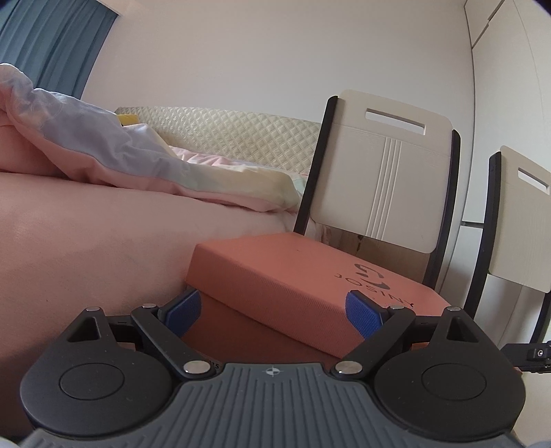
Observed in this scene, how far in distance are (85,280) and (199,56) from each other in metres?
1.968

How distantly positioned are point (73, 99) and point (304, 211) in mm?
485

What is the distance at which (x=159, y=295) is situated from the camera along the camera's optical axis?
163mm

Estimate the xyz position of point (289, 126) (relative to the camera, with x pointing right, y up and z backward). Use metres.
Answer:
(0.094, 0.566, -1.314)

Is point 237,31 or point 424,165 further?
point 237,31

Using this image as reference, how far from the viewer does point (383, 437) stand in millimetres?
35

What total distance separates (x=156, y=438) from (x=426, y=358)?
7.1 centimetres

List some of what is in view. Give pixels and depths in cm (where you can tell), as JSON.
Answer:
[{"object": "pink bed", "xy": [86, 241], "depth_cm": 12.6}, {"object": "salmon-pink shoe box", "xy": [293, 269]}]

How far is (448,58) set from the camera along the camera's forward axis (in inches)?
42.95

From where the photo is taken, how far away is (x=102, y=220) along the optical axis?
6.41 inches

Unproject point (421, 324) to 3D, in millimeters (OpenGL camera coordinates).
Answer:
(59, -36, -84)

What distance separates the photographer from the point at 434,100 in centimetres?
116.6

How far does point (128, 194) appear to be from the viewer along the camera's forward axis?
0.271 meters

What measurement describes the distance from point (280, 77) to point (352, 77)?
0.439m

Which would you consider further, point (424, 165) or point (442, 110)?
point (442, 110)

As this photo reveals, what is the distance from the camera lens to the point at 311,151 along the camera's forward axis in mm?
1287

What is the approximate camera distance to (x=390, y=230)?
497 mm

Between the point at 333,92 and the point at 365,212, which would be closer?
the point at 365,212
